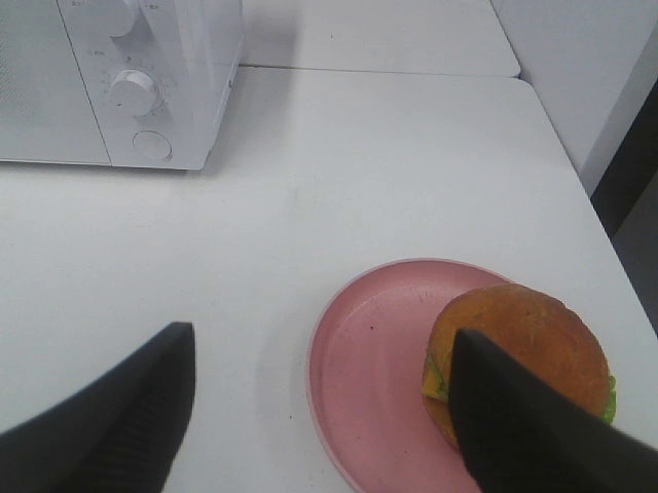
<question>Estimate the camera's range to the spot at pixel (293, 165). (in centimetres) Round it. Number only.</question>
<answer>55</answer>
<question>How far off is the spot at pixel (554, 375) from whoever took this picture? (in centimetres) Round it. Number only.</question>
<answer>28</answer>
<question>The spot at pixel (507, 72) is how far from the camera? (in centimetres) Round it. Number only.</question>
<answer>70</answer>
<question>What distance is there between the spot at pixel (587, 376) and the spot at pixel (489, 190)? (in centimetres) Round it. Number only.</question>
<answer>28</answer>
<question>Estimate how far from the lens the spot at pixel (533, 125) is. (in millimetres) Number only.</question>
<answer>613</answer>
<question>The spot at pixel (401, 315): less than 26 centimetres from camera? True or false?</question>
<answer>False.</answer>
